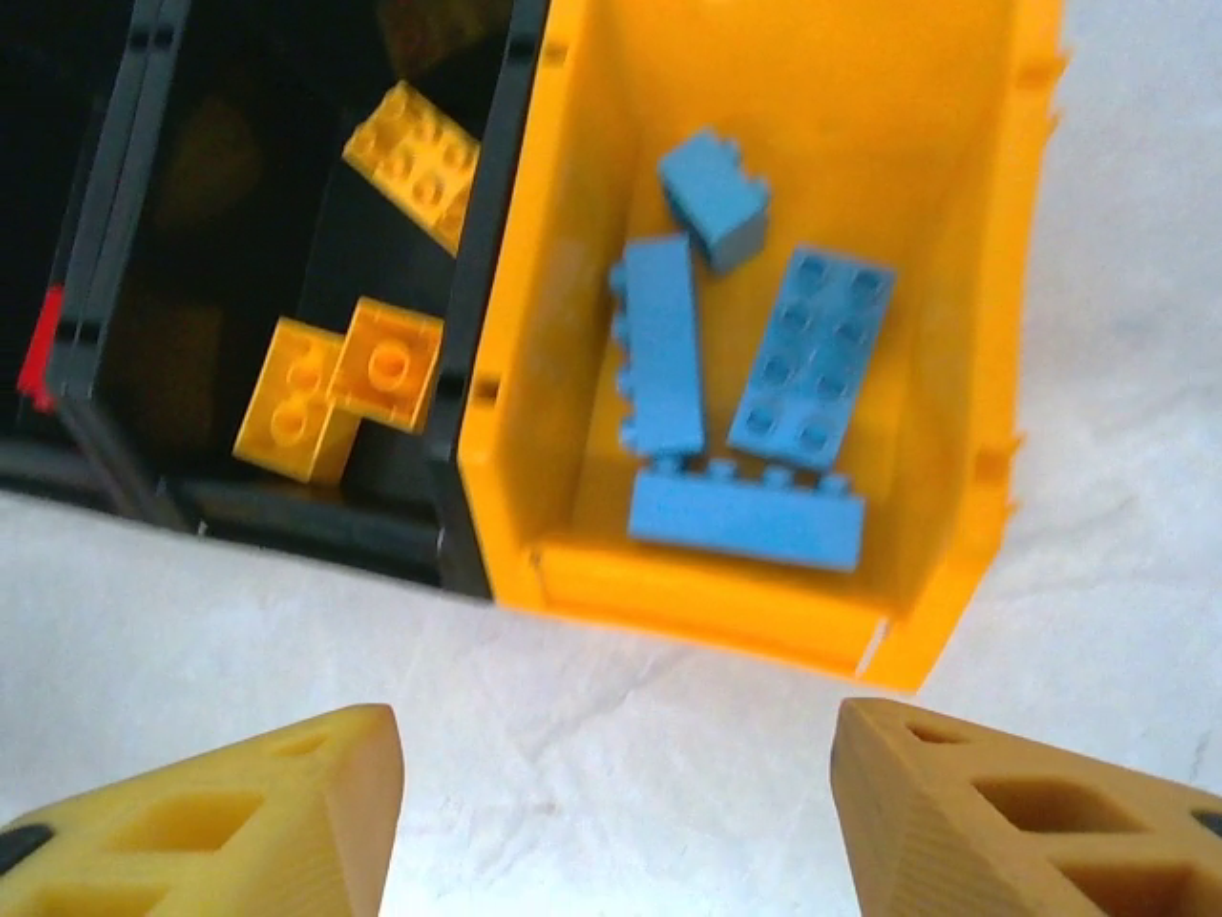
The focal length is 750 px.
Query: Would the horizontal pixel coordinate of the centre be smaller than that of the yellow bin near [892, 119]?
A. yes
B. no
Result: A. yes
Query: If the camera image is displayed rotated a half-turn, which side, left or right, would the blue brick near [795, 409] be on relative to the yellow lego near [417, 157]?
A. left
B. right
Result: A. left
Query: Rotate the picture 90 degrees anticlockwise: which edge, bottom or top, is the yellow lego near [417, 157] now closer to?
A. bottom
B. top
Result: A. bottom
